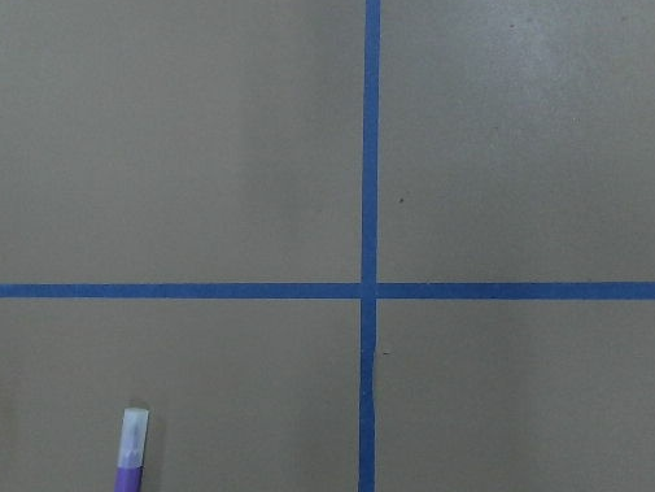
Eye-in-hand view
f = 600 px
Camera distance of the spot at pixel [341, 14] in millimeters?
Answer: about 404 mm
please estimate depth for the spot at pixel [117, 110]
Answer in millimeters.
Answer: about 438 mm
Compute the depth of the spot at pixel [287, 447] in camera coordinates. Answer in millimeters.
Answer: about 384 mm
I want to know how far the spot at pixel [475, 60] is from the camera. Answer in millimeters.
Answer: about 379 mm
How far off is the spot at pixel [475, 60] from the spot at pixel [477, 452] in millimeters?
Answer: about 243 mm
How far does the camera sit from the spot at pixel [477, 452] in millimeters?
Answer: about 356 mm
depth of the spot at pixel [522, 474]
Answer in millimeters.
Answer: about 350 mm
